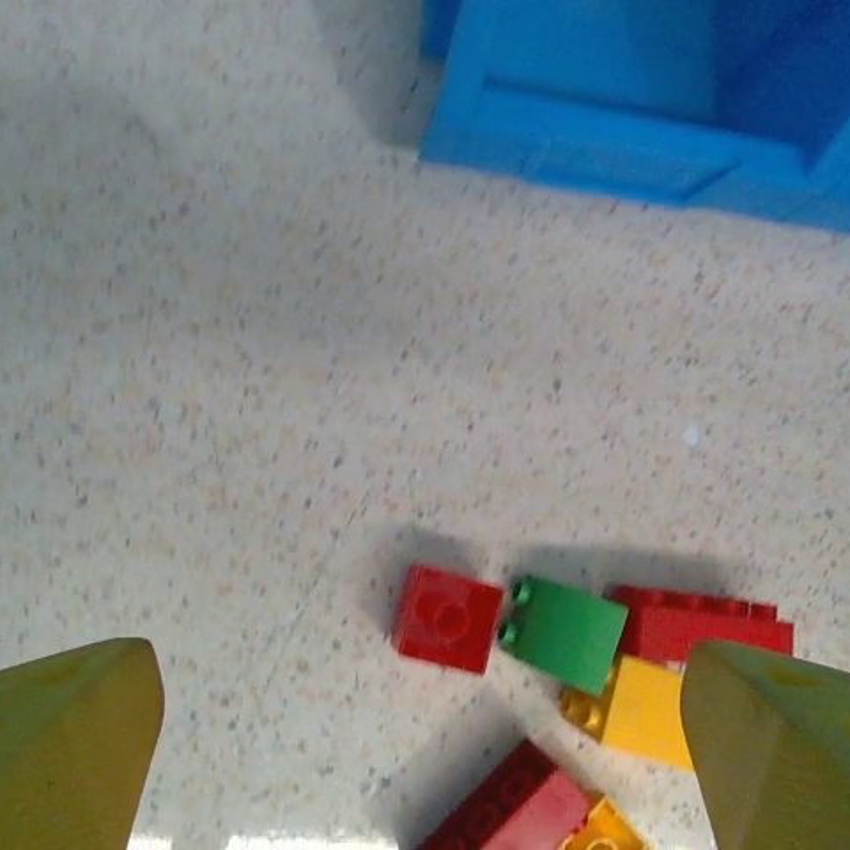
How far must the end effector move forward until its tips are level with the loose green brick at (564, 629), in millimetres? Around 118 millimetres
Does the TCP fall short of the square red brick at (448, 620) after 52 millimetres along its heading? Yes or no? Yes
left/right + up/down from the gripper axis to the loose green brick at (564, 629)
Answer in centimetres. Right 5.2 centimetres, down 10.3 centimetres
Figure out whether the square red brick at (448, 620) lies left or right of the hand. Right
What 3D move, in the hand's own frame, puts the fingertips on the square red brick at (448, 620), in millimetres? Right 11 millimetres, down 98 millimetres, forward 117 millimetres
